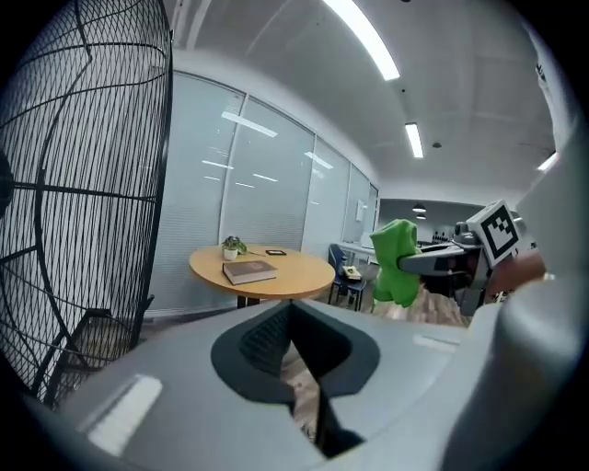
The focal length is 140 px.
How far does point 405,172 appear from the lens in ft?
10.947

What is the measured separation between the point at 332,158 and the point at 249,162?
1.515 meters

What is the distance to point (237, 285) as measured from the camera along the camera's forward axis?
0.526m

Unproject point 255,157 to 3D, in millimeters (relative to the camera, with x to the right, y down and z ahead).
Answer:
(-381, -795, 1327)

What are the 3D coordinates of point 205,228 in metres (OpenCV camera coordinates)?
(-0.767, -0.044, 1.126)

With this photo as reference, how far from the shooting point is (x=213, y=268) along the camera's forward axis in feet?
2.112

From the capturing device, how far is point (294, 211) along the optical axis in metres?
1.759

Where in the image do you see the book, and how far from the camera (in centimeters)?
[250, 271], 58.4 centimeters

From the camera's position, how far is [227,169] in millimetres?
1173

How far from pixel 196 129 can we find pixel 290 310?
5.020 feet

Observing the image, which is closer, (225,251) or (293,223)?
(225,251)

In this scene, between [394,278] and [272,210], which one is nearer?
[394,278]

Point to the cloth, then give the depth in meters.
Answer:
(395, 259), 0.189 meters

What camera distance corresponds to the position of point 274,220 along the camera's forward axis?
1590mm

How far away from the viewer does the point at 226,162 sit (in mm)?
1157

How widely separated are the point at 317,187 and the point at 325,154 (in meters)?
0.612

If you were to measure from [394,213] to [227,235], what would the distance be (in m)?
4.681

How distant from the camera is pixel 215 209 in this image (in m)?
1.163

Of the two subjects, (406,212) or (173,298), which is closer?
(173,298)
